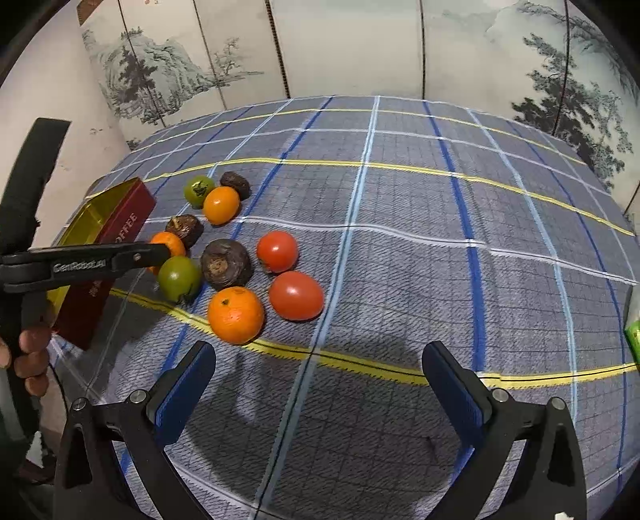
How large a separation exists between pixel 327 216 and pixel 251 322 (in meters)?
0.118

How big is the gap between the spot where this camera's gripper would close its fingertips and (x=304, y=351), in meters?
0.024

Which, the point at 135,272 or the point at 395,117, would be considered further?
the point at 395,117

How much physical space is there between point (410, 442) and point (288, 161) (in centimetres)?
31.0

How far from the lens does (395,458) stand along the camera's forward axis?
0.331ft

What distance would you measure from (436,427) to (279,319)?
122 millimetres

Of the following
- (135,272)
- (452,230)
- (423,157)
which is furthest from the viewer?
(423,157)

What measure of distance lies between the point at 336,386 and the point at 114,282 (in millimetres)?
265

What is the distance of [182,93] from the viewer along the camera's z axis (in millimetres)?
936

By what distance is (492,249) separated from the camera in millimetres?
169

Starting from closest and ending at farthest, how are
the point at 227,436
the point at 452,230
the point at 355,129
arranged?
1. the point at 227,436
2. the point at 452,230
3. the point at 355,129

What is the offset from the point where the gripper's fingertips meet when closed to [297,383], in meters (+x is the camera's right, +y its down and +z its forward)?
(-0.013, 0.030, 0.006)

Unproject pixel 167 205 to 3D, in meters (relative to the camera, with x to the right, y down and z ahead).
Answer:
(-0.205, -0.090, 0.281)

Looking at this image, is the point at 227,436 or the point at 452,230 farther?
the point at 452,230

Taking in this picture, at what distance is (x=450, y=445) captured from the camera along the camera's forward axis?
9.8 centimetres

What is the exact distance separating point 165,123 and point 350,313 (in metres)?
1.660

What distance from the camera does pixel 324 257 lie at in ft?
0.618

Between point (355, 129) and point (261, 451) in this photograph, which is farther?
point (355, 129)

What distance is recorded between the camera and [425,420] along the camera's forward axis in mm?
111

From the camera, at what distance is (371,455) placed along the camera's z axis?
0.104 meters

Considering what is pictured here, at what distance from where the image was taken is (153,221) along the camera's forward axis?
265 millimetres

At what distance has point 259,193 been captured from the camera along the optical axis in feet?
0.829

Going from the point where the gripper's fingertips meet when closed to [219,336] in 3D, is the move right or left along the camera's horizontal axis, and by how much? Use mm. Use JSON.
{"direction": "left", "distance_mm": 63}

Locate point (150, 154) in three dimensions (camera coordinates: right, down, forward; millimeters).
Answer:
(-428, -299, 466)

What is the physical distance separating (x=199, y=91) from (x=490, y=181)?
1.378 metres

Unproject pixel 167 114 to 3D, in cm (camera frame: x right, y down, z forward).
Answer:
(-91.4, -95.1, 105.0)

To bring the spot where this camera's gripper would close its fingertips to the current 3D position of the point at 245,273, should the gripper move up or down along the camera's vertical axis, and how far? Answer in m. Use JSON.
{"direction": "up", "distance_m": 0.035}
